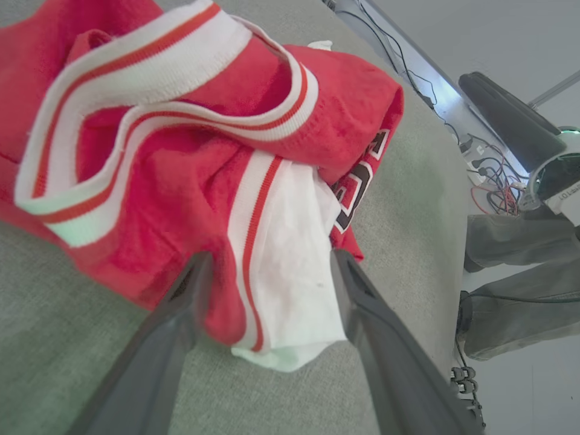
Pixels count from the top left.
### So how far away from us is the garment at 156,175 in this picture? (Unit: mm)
104 mm

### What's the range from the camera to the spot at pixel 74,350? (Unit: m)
0.112 m

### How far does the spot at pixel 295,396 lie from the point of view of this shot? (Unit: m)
0.158 m

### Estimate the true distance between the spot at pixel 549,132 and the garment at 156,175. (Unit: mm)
252 mm

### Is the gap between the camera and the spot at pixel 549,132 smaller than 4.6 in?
no

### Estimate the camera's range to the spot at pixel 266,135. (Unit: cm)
11.5 cm

